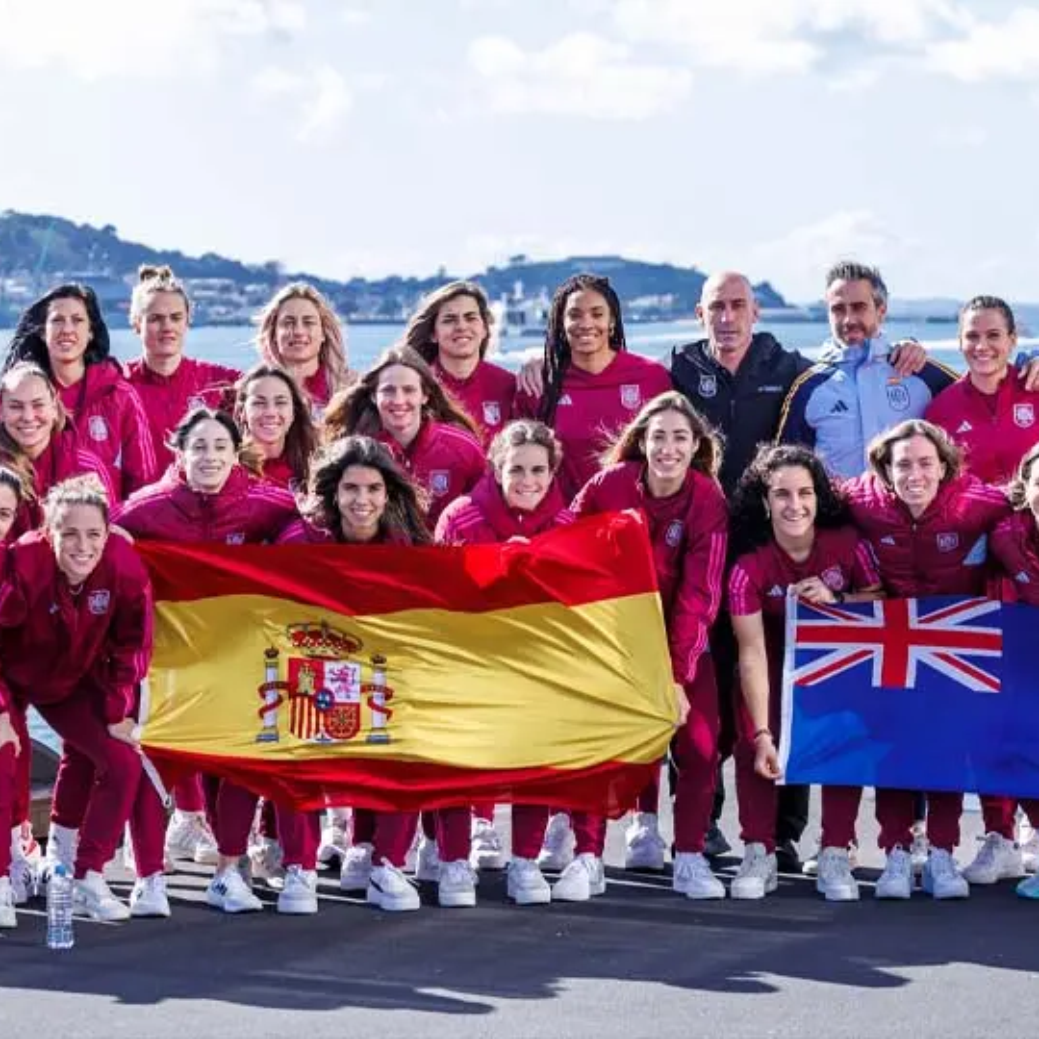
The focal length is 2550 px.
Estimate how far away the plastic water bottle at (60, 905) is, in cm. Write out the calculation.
Opposite edges: (60, 862), (59, 950)
True size ≈ 27.4 cm
Size in pixels = √((60 - 59)² + (950 - 862)²) = 88 px
Depth = focal length × true size / size in pixels = 2550 × 27.4 / 88 = 794.0 cm
